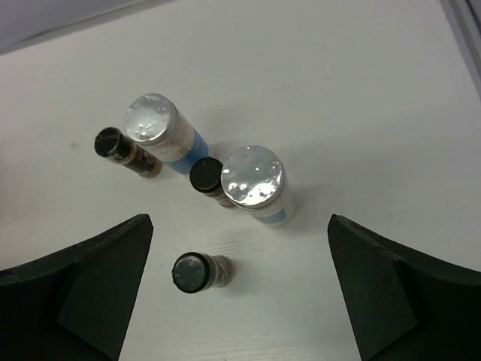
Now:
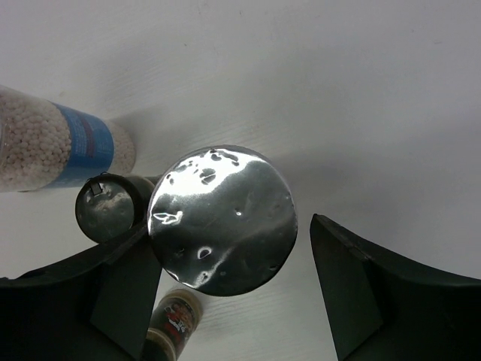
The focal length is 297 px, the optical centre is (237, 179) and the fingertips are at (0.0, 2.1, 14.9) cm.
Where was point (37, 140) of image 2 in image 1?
[182, 136]
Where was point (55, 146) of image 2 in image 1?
[188, 140]
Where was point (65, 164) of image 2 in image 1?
[188, 151]
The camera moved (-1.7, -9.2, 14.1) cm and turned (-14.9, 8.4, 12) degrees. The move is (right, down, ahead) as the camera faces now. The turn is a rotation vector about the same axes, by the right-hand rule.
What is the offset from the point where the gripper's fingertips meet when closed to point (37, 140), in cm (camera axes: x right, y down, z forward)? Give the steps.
In image 1: (182, 136)
Lens distortion: small
With the camera's turn undone = (182, 136) rotated by (14.9, -8.4, -12) degrees = (112, 68)
Shift in x = 112 - 37 = 75 px
Pixels from centre = 112 - 237 = -125 px
Depth = (focal length × move right - pixels from centre × move ahead) / shift = (297 × (-1.7) - (-125) × 14.1) / 75 = (-504.9 - (-1762.5)) / 75 = 1257.6 / 75 = 16.8 cm
Right of the camera ≈ -11.5 cm
Down from the camera ≈ -2.2 cm
Offset = (right, down, depth) - fingertips = (-11.5, -2.2, 16.8) - (0.0, 2.1, 14.9) = (-11.5, -4.3, 1.9) cm
If I closed now, would that point be between the fingertips? no
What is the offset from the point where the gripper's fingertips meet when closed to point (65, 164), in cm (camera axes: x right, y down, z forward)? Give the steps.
In image 1: (188, 151)
Lens distortion: small
With the camera's turn undone = (188, 151) rotated by (14.9, -8.4, -12) degrees = (124, 84)
Shift in y = 84 - 164 = -80 px
Pixels from centre = 84 - 179 = -95 px
Depth = (focal length × move down - pixels from centre × move ahead) / shift = (297 × (-9.2) - (-95) × 14.1) / (-80) = (-2732.4 - (-1339.5)) / (-80) = -1392.9 / (-80) = 17.4 cm
Right of the camera = (x - centre x) × depth / focal length = (65 - 237) × 17.4 / 297 = -10.1 cm
Down from the camera = (y - centre y) × depth / focal length = (164 - 179) × 17.4 / 297 = -0.9 cm
Offset = (right, down, depth) - fingertips = (-10.1, -0.9, 17.4) - (0.0, 2.1, 14.9) = (-10.1, -3.0, 2.5) cm
If I closed now, would that point be between the fingertips? no
